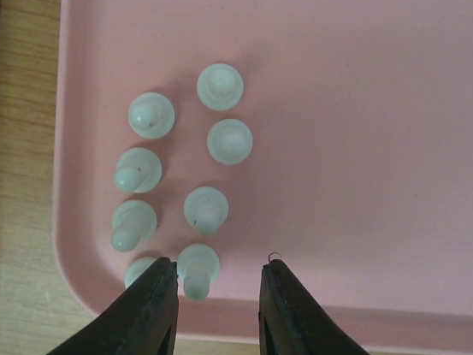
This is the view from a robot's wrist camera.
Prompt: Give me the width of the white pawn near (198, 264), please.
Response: 1.5cm

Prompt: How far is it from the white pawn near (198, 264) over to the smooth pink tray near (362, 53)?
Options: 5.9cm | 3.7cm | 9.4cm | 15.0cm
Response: 9.4cm

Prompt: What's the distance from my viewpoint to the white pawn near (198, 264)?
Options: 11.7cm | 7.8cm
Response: 11.7cm

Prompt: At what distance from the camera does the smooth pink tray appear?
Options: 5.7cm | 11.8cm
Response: 11.8cm

